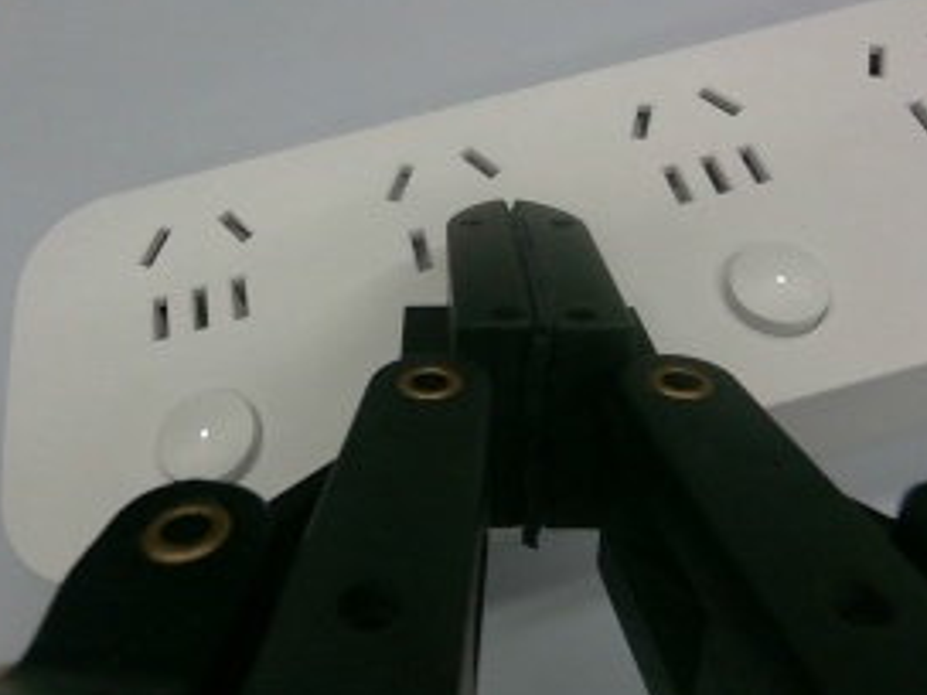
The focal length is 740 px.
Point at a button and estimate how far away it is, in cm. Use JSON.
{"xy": [775, 287], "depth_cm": 10.5}
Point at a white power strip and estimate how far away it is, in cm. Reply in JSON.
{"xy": [625, 223], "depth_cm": 11.5}
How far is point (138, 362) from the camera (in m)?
0.112
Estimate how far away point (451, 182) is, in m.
0.123
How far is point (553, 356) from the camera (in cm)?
8.3
